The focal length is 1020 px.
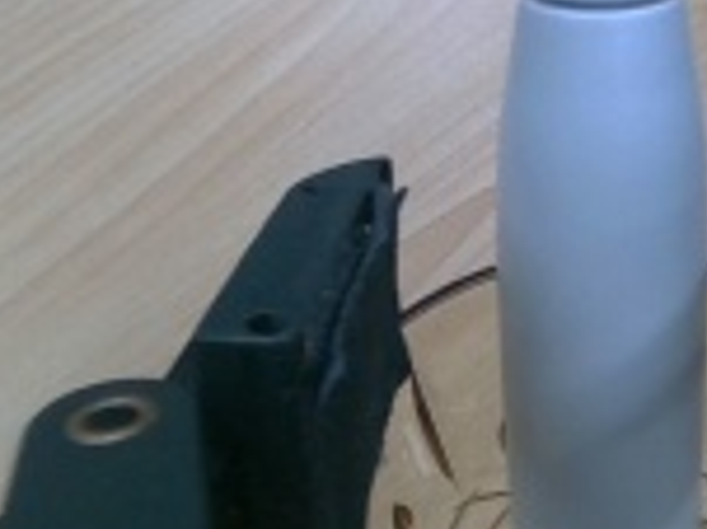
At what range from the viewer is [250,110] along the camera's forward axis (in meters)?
0.288

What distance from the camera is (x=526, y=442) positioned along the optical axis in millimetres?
94

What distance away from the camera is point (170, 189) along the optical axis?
0.911 ft

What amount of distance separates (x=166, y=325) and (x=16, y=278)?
0.145 ft

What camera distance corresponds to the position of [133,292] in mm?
263

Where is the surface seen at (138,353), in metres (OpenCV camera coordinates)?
(-0.049, 0.020, 0.253)

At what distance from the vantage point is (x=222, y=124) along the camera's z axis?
0.287 m

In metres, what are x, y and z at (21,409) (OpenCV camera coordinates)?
(-0.074, 0.032, 0.252)

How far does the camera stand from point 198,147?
28.4 centimetres

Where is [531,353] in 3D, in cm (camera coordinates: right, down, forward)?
(1.6, 0.8, 8.9)

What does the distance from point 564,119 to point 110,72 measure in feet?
0.809

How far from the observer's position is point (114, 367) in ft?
0.827

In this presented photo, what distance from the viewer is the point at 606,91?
0.077 meters

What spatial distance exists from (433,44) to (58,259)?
0.375ft

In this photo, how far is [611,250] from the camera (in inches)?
3.20

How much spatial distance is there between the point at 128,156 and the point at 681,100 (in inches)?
8.92

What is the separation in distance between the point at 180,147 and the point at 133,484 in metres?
0.227
